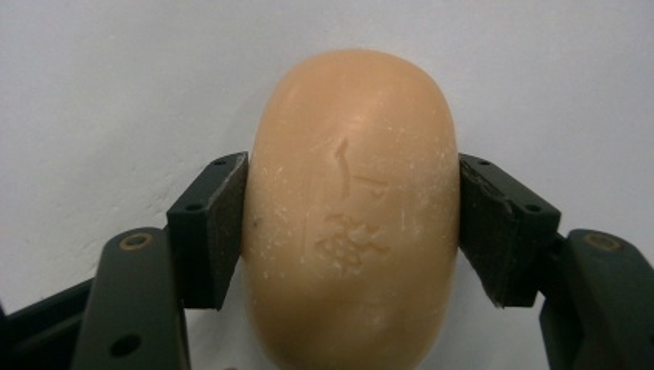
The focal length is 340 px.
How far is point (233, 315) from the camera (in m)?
0.105
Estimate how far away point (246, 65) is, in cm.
11.5
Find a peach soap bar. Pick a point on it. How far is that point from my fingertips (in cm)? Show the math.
Where the fingertips would meet: at (341, 170), depth ≈ 10.8 cm
Peach soap bar: at (350, 219), depth ≈ 7.4 cm
Forward = object depth − fingertip depth = 7.4 − 10.8 = -3.4 cm
Right of the fingertips ≈ 0.1 cm
Down from the fingertips ≈ 1.2 cm
Distance = √(forward² + right² + down²) = √((-3.4)² + 0.1² + 1.2²) = 3.6 cm
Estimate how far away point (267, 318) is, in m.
0.078
